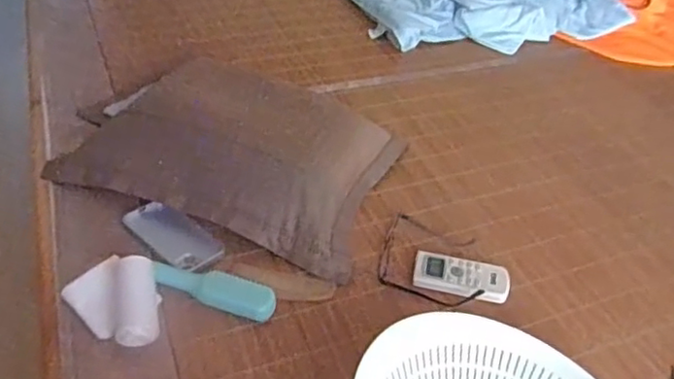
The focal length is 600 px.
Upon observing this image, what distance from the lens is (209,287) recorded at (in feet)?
2.380

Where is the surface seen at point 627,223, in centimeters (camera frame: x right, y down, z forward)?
(45.0, 5.3, 92.5)

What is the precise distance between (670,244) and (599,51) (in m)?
0.706

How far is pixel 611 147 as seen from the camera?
1096mm

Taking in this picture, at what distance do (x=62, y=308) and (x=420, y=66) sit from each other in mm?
912

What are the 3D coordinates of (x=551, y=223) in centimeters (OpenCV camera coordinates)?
(32.9, 5.3, 91.8)

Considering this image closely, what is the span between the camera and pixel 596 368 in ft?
2.306

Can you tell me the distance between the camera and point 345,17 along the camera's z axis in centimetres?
154.7

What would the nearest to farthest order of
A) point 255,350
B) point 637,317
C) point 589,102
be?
point 255,350 → point 637,317 → point 589,102

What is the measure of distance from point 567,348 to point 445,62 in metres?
0.804

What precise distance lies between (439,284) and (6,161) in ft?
5.700

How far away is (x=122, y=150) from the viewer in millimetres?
892

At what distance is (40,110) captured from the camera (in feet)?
3.512

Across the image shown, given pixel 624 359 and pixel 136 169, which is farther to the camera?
pixel 136 169

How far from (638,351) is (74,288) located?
2.256ft

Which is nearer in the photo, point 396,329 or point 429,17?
point 396,329

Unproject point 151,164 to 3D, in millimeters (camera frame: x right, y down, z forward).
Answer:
(-274, -37, 883)

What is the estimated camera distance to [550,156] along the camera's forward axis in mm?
1057

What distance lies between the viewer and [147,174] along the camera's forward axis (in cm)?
88.0

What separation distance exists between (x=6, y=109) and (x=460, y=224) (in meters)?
2.063

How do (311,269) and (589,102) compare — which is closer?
(311,269)

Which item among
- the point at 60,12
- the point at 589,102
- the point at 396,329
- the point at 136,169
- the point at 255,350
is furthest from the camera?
the point at 60,12

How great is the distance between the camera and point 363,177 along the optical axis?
3.067 feet
